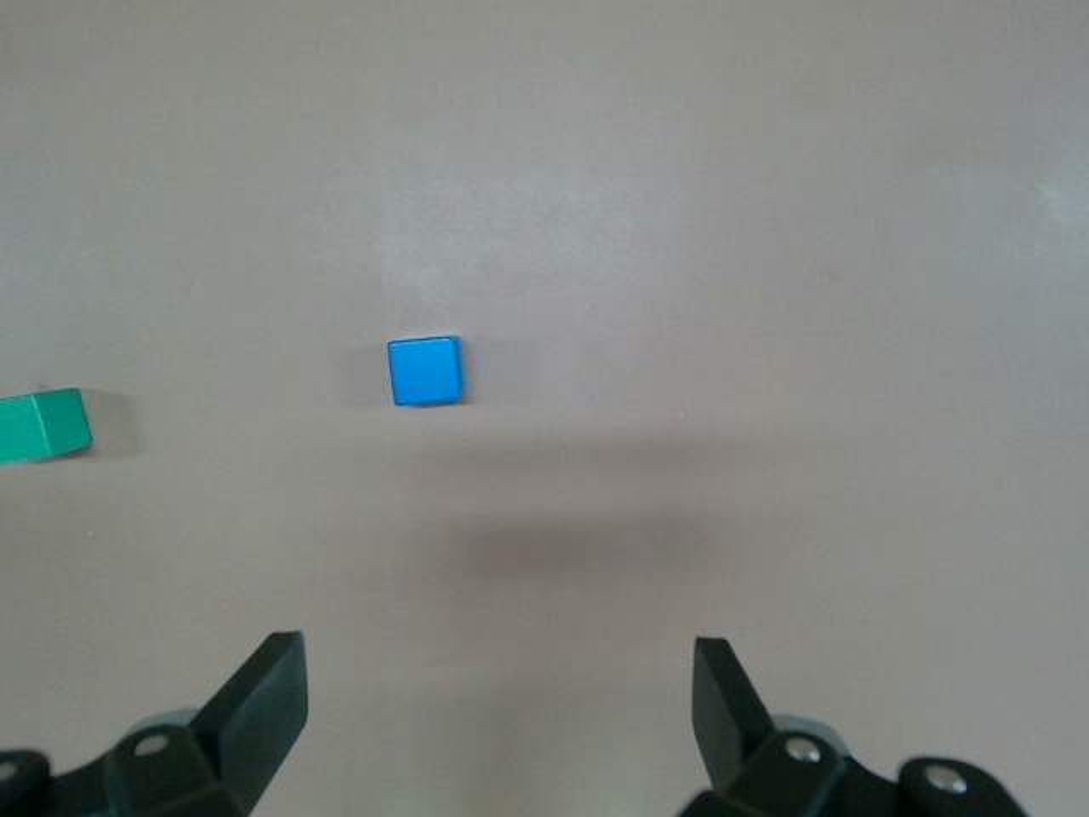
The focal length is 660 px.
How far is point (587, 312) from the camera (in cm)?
54.6
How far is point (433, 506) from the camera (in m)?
0.57
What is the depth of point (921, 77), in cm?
52.4
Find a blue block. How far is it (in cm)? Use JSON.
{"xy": [426, 365], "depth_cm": 50.8}
